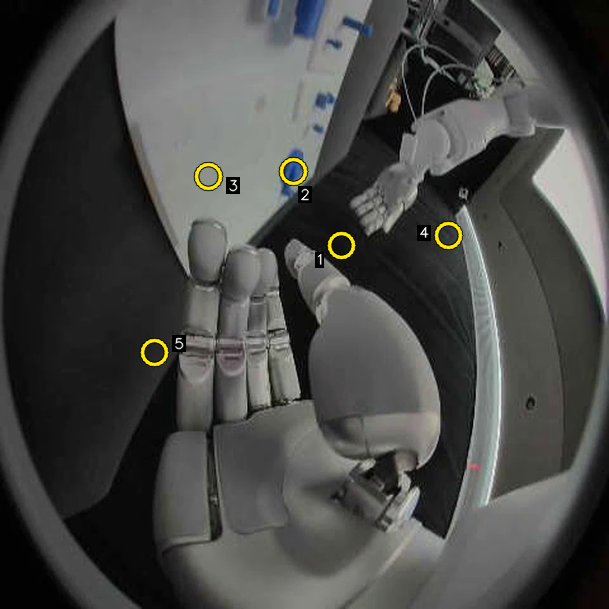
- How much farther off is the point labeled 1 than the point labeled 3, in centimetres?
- 84.0 cm
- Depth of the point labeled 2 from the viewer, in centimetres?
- 27.6 cm
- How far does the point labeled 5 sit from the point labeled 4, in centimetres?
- 267.9 cm
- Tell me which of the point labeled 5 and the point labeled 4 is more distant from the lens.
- the point labeled 4
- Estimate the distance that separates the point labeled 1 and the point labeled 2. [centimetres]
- 75.0 cm
